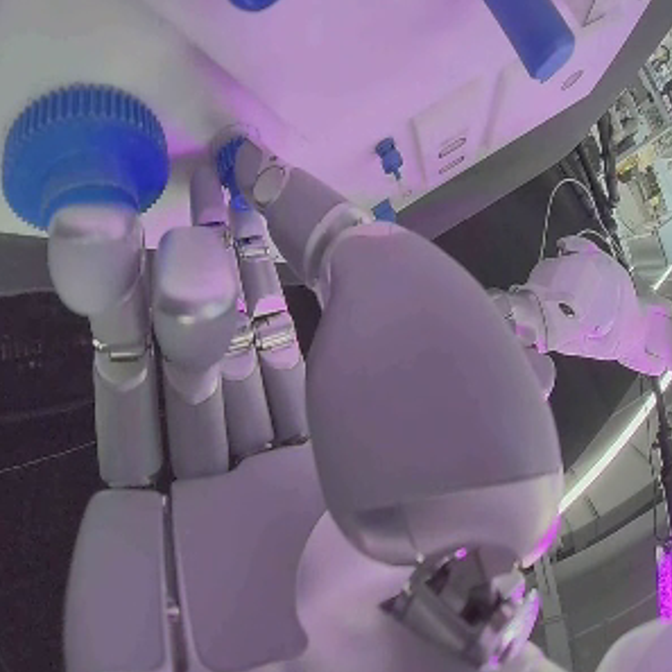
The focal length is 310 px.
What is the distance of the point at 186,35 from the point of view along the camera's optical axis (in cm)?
5.2

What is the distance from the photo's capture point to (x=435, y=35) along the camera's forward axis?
85 mm

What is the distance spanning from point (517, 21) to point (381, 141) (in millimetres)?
122

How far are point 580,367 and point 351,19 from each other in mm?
1559

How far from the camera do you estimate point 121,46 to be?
53 mm

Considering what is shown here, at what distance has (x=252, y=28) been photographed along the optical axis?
5.9cm

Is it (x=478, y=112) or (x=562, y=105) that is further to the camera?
(x=562, y=105)

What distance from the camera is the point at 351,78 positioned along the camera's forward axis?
0.09m

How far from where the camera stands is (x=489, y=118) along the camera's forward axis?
0.19 meters

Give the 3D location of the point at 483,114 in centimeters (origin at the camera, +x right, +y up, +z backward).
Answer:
(11.0, 12.5, -18.1)

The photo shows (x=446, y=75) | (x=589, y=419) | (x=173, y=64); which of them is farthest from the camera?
(x=589, y=419)

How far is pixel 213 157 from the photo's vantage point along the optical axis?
11.6 cm

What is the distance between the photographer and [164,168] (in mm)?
93

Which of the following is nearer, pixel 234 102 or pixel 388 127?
pixel 234 102

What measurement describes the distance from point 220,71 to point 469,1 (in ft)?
0.29

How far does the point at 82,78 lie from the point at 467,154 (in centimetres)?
27.1

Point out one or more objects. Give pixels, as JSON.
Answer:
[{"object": "blue ridged knob", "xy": [84, 157]}]

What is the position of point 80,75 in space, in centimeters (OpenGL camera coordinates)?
(-7.3, 5.4, -5.3)
